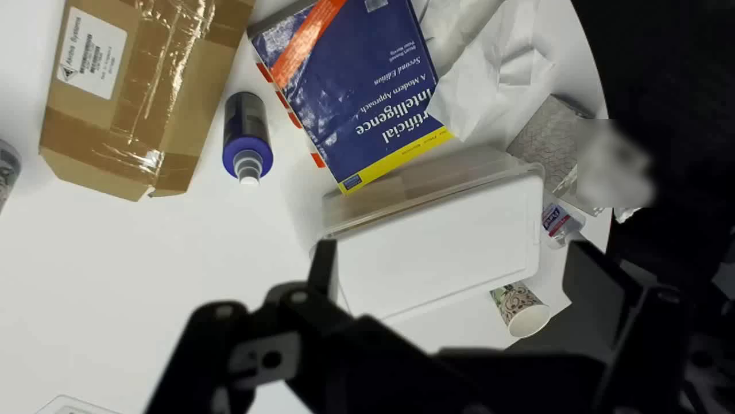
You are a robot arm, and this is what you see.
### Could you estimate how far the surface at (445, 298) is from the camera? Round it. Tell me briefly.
Looks like 0.66 metres.

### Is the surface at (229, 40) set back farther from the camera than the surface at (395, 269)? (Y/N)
N

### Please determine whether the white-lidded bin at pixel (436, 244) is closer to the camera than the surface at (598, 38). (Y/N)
Y

